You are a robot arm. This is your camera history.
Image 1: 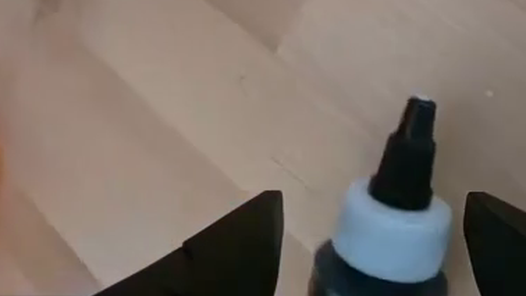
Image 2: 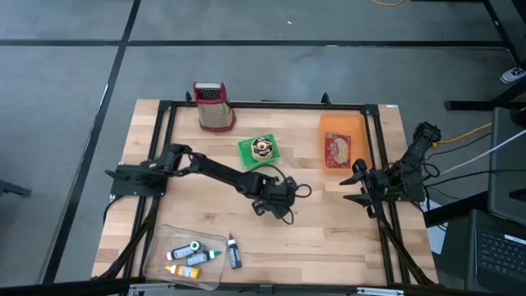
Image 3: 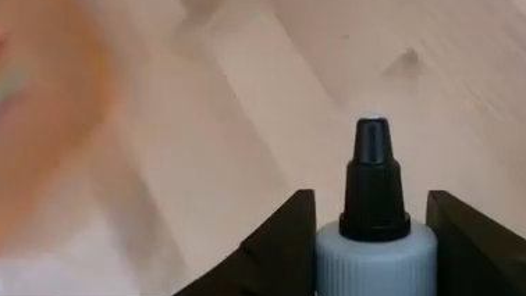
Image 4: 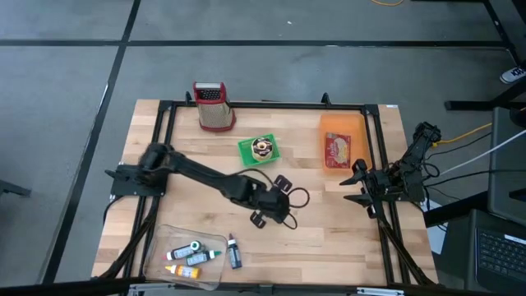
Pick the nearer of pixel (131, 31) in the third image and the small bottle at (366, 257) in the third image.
The small bottle at (366, 257) in the third image
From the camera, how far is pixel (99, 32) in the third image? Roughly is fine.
35cm
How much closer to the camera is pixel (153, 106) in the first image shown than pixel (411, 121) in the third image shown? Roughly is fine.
3cm
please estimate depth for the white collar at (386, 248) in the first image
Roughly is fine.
10cm
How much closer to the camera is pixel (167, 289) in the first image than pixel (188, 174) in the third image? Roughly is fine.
23cm
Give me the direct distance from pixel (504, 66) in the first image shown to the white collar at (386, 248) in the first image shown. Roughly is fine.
5cm
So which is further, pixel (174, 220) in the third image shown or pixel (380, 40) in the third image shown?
Pixel (174, 220) in the third image shown
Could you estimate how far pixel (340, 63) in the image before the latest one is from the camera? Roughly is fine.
23cm
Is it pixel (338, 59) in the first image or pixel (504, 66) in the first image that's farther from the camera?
Pixel (338, 59) in the first image
